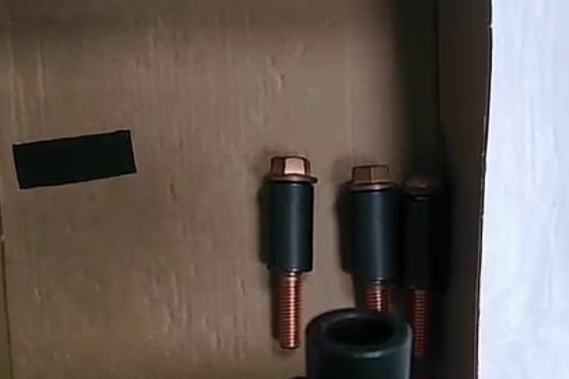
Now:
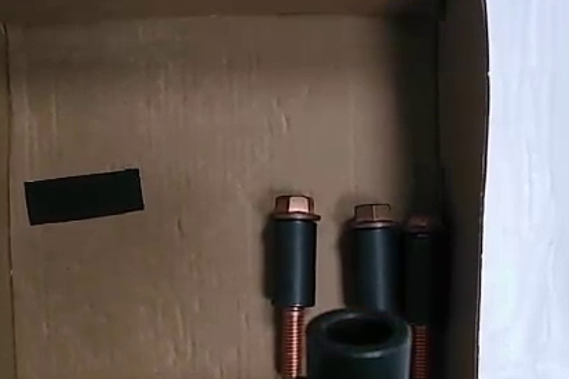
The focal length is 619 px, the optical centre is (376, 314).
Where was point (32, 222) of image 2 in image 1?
[22, 186]
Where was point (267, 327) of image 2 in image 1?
[264, 292]
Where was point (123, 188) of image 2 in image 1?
[114, 150]
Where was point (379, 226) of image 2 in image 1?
[377, 189]
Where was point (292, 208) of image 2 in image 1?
[288, 170]
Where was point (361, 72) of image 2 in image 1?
[358, 27]
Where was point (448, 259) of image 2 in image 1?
[448, 222]
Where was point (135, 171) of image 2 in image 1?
[126, 133]
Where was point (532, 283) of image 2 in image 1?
[534, 246]
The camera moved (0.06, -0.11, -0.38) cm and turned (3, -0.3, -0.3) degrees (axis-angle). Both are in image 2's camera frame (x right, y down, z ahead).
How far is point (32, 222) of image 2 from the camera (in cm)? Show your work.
Match in image 1: (22, 186)
Lens distortion: small
With the camera's turn undone = (22, 186) rotated by (-3, 0.3, 0.3) degrees = (30, 218)
Disparity in y = 218 − 222 = -4 px, too small to triangulate
Depth by eye ≈ 25.4 cm
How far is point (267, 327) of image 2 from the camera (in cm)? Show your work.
Match in image 1: (264, 292)
Lens distortion: small
With the camera's turn undone = (264, 292) rotated by (-3, 0.3, 0.3) degrees = (267, 324)
Disparity in y = 324 − 327 = -3 px, too small to triangulate
Depth by eye ≈ 25.3 cm
